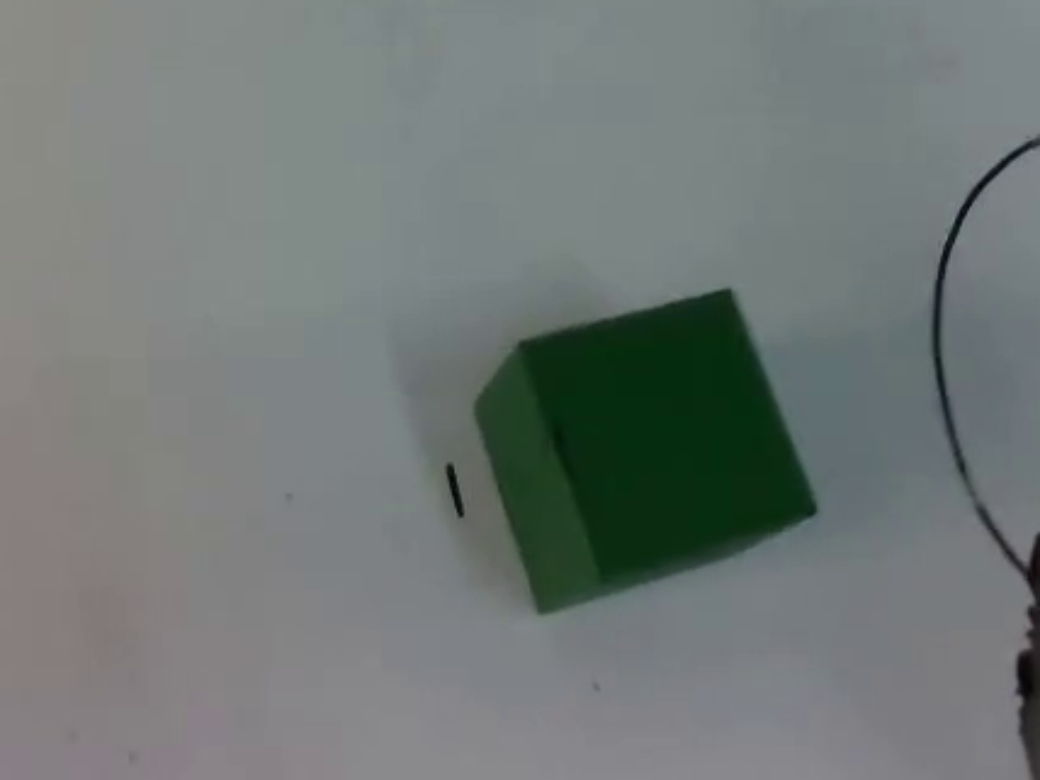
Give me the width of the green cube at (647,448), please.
64 mm

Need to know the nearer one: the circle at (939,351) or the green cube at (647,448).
the green cube

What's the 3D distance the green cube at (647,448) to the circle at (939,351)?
117 mm

